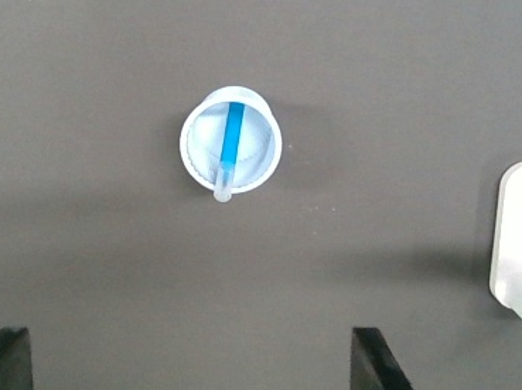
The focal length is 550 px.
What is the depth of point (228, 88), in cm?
56.8
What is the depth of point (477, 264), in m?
0.608
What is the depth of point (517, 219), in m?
0.575
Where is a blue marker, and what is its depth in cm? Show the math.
Location: (235, 110)
Opposite edges: (221, 201), (236, 103)
Apparent span = √((236 − 221)² + (201 − 103)²) = 99 px
Real span ≈ 9.1 cm
Distance from the camera = focal length × real span / apparent span = 550 × 9.1 / 99 = 50.6 cm
